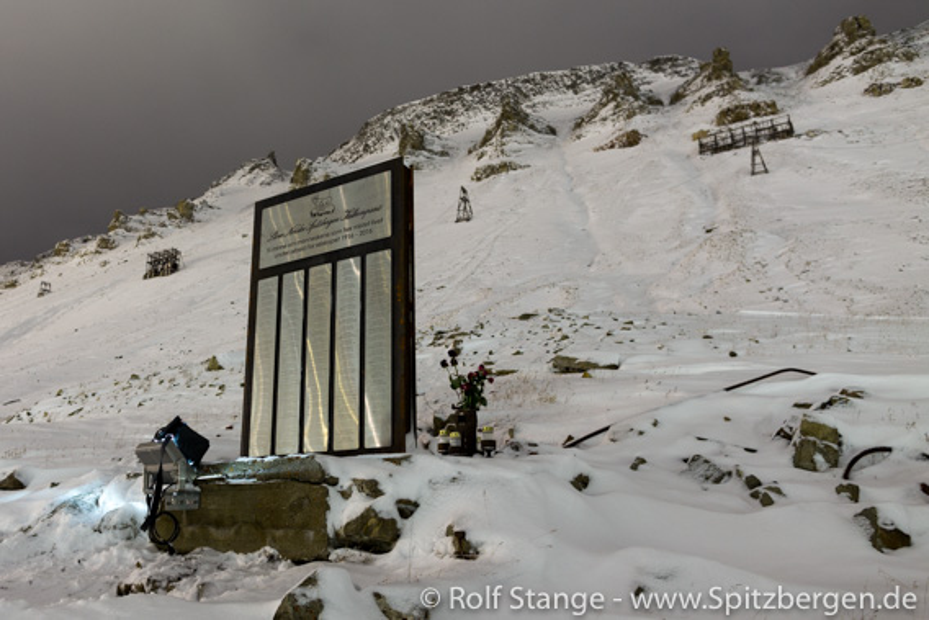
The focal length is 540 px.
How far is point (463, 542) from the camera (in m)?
4.352
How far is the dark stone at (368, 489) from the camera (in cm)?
504.9
